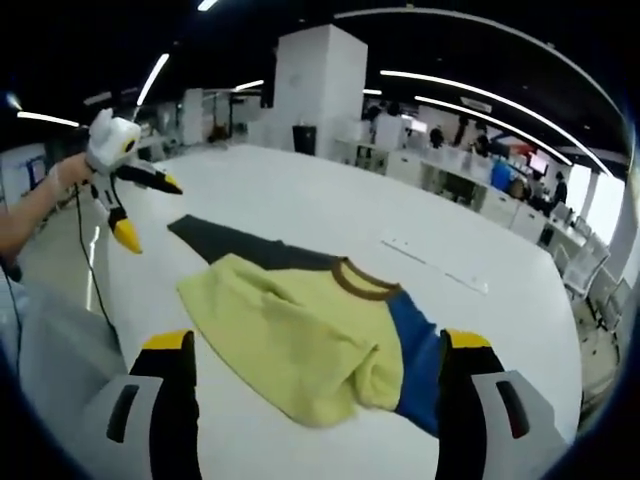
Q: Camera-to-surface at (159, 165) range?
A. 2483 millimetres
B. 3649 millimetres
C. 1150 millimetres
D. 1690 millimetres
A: C
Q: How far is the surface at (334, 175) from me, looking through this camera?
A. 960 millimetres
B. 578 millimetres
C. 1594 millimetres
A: A
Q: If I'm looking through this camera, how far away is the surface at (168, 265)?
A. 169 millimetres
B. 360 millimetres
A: B
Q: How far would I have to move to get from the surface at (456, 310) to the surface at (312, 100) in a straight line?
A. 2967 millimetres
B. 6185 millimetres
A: A
